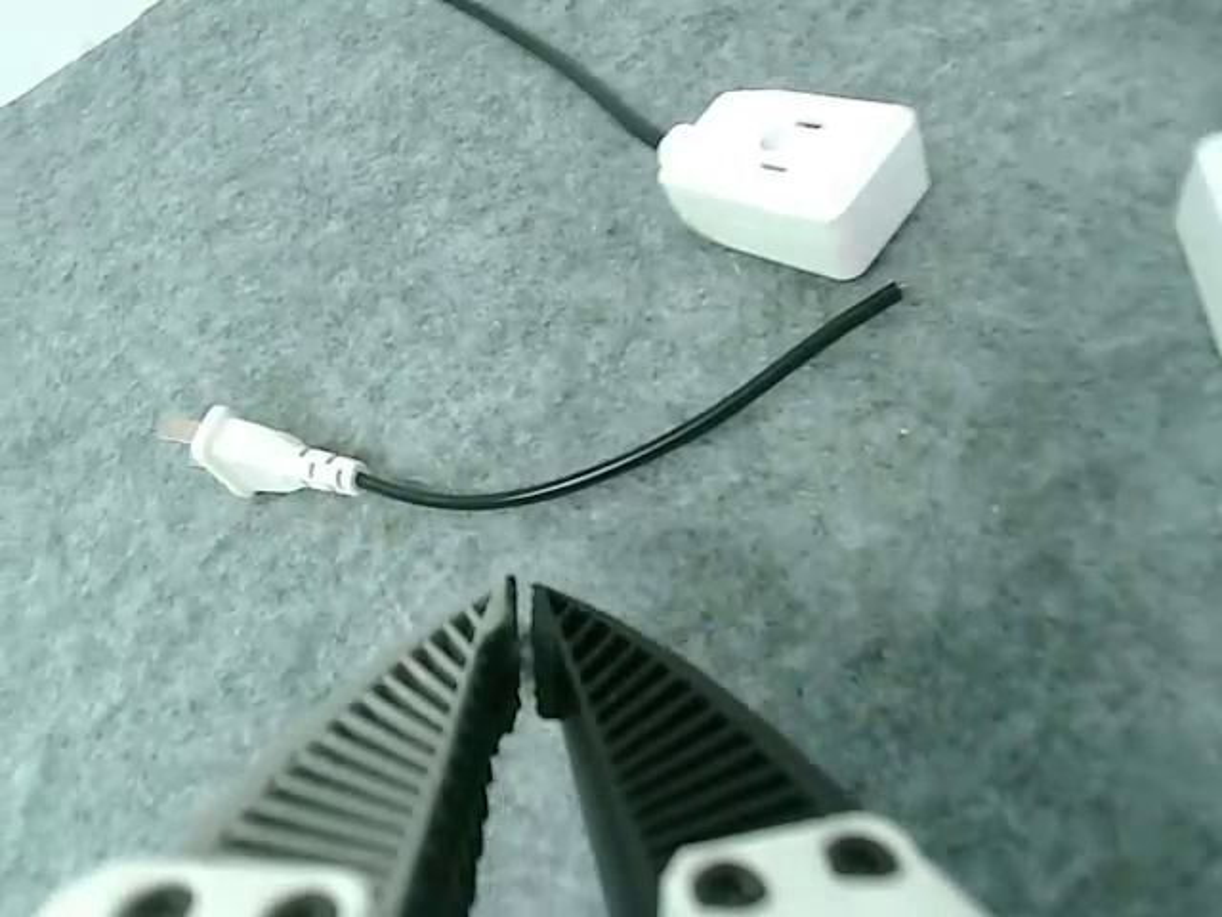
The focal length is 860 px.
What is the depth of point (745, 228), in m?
0.181
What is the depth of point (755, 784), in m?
0.088
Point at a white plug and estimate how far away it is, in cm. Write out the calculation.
Location: (799, 180)
Endpoints: (659, 163), (918, 198)
Span in the image = sqrt((918 - 659)^2 + (198 - 163)^2) = 261 px
Physical span ≈ 5.3 cm
Distance from the camera = focal length * physical span / span in the image = 860 * 5.3 / 261 = 17.5 cm
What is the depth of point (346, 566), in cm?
19.7
